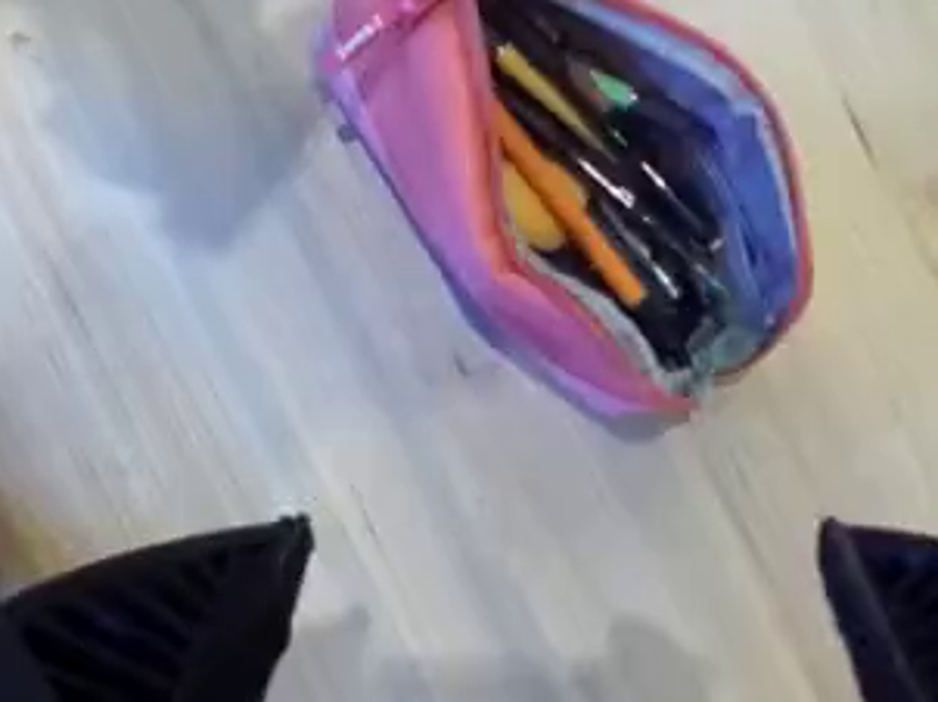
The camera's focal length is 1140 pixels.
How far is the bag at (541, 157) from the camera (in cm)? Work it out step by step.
True size ≈ 12.6 cm
Edges: (426, 244), (702, 37)
Apparent size = √((702 − 426)² + (244 − 37)²) = 345 px
Depth = focal length × true size / apparent size = 1140 × 12.6 / 345 = 41.6 cm
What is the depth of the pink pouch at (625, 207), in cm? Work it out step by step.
True size ≈ 21.4 cm
Edges: (335, 0), (790, 325)
Apparent size = √((790 − 335)² + (325 − 0)²) = 559 px
Depth = focal length × true size / apparent size = 1140 × 21.4 / 559 = 43.6 cm
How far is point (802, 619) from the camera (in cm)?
49.1
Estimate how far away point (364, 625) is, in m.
0.459
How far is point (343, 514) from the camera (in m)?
0.461
